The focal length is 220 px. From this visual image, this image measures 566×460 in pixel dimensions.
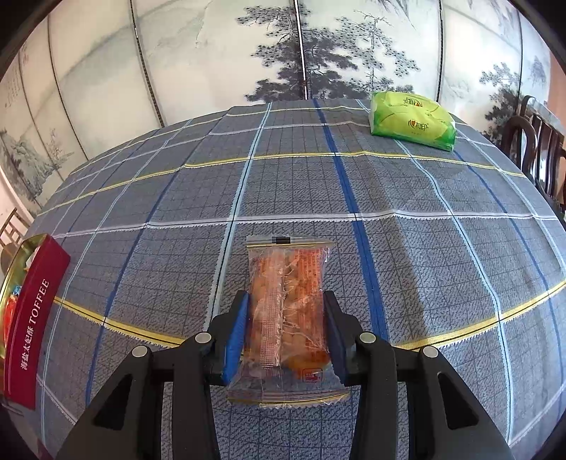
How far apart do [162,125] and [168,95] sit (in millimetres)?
118

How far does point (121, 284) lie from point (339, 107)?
1.521 feet

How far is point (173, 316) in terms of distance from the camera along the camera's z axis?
0.432ft

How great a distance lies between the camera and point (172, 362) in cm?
6.5

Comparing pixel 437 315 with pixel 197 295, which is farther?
pixel 197 295

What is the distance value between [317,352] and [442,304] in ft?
0.305

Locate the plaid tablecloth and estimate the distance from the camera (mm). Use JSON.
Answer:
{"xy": [424, 247], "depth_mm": 144}

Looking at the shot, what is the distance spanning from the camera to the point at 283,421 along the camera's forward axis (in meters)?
0.085

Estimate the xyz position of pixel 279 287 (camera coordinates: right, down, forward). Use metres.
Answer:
(-0.002, 0.025, 0.112)

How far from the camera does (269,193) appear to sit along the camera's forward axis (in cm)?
20.5

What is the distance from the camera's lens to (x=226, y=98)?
0.550m

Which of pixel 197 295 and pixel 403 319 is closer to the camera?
pixel 403 319

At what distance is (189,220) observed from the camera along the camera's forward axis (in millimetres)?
194

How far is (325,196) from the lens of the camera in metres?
0.194

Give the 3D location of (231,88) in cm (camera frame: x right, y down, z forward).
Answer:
(-15.6, -45.5, 52.5)

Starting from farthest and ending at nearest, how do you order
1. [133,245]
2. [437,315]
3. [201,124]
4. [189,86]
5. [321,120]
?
[189,86] > [201,124] > [321,120] > [133,245] > [437,315]

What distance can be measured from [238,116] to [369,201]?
13.92 inches

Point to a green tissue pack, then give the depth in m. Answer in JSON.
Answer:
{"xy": [412, 119], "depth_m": 0.230}

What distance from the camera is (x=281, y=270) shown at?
120mm
